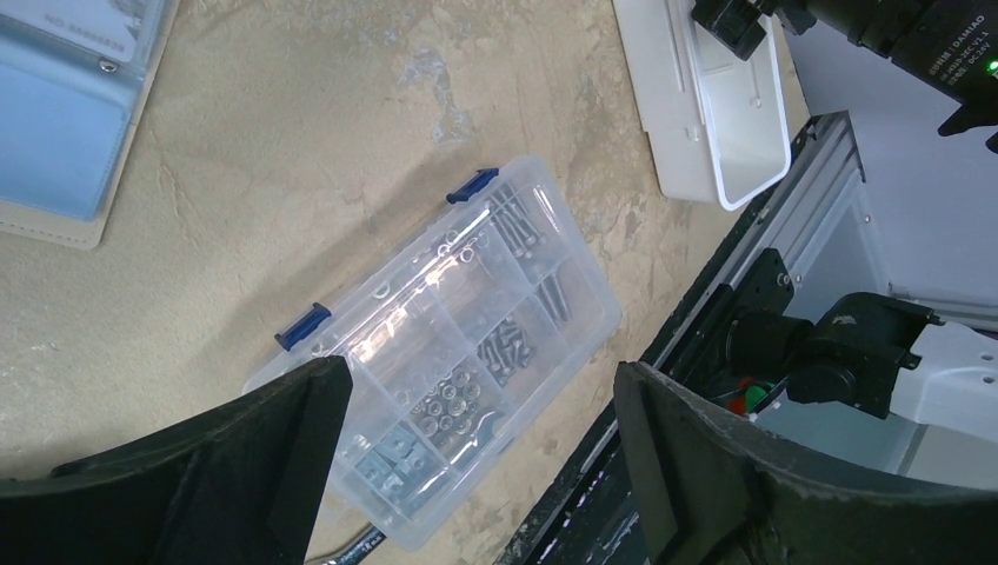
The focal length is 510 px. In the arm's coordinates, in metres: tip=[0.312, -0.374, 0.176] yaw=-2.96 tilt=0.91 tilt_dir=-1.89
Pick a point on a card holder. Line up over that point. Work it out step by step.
Card holder: at (59, 130)
Where the gripper would land: (360, 318)
Offset right in the picture ≈ -0.114 m
Offset up in the picture ≈ 0.081 m
Picture right, in the arm's axes = (cos(yaw), sin(yaw)) = (cos(-2.96), sin(-2.96)) = (-0.984, -0.181)
Picture up, in the arm's axes = (-sin(yaw), cos(yaw)) = (0.181, -0.984)
Move = offset right × picture right + offset up × picture up = -0.114 × (-0.984, -0.181) + 0.081 × (0.181, -0.984) = (0.127, -0.059) m
Goal = tip + move = (0.312, -0.374) + (0.127, -0.059) = (0.439, -0.433) m
Distance to move = √(0.127² + (-0.059)²) = 0.140 m
Already lined up (within 0.02 m)? 0.140 ≥ 0.02, so no
